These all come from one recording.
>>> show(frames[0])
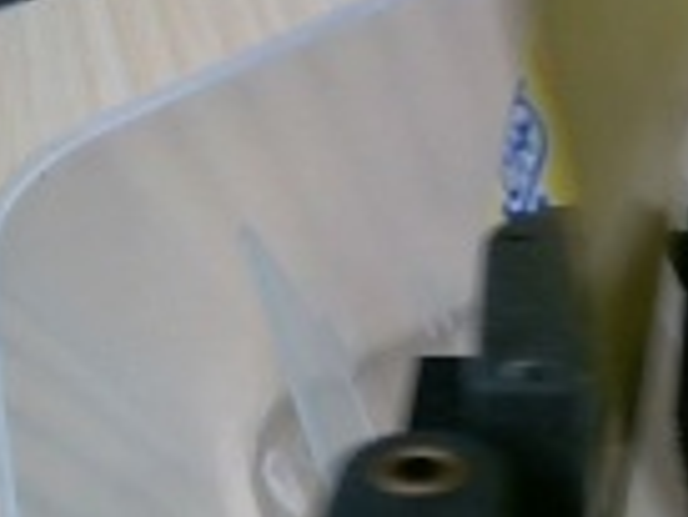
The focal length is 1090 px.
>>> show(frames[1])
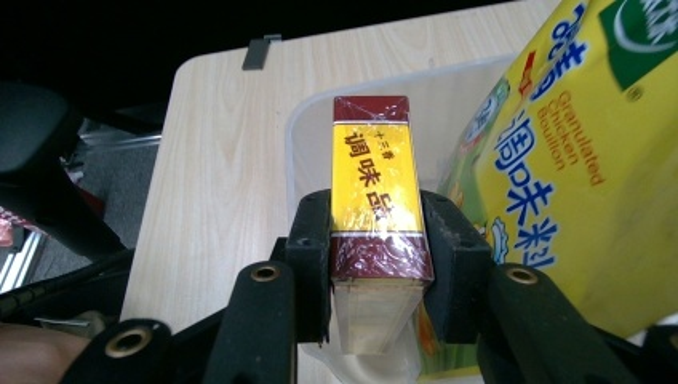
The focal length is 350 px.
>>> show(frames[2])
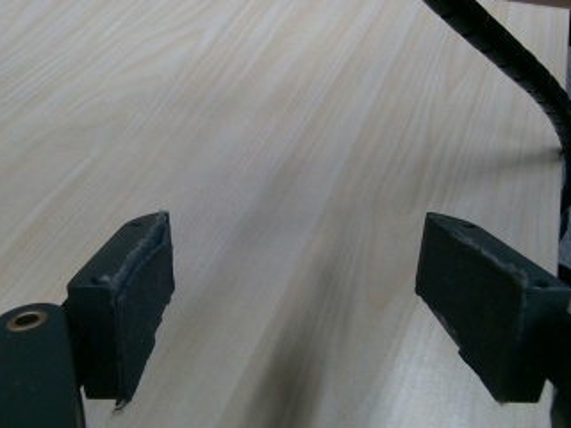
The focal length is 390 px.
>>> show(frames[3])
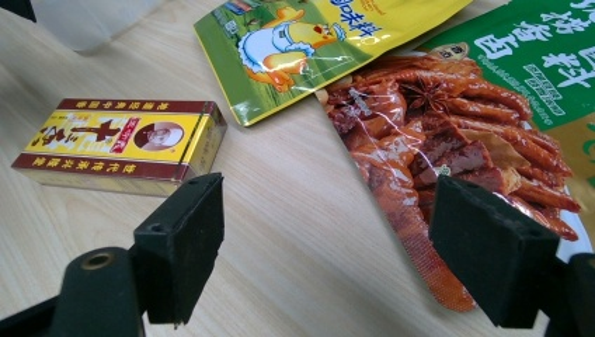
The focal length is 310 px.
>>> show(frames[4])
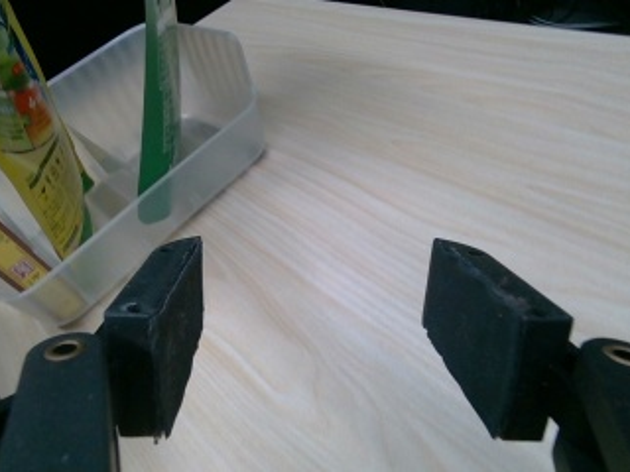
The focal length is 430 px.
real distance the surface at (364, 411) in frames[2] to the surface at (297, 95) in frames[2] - 171 mm.
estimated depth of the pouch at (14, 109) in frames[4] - 223 mm.
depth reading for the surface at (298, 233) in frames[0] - 241 mm.
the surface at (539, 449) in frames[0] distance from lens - 77 mm.
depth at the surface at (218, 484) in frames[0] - 262 mm.
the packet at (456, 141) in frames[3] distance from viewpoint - 157 mm.
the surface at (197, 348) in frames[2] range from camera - 147 mm.
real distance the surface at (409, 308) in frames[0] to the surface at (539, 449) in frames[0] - 190 mm.
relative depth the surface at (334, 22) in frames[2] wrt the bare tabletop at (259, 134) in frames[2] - 68 mm.
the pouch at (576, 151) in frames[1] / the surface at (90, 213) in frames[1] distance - 479 mm.
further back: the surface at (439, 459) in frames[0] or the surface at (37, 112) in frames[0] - The surface at (37, 112) in frames[0].
